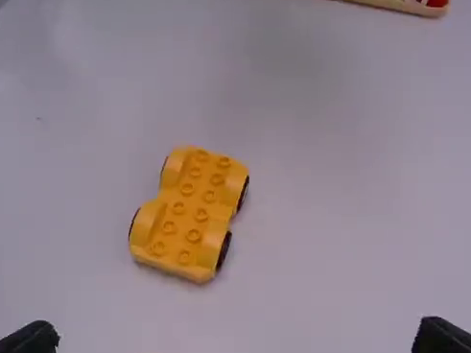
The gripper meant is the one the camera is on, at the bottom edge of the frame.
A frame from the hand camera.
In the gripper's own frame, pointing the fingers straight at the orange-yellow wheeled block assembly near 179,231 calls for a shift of 4 cm left and 5 cm down.
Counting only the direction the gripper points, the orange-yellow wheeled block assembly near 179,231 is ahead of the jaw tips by 14 cm.
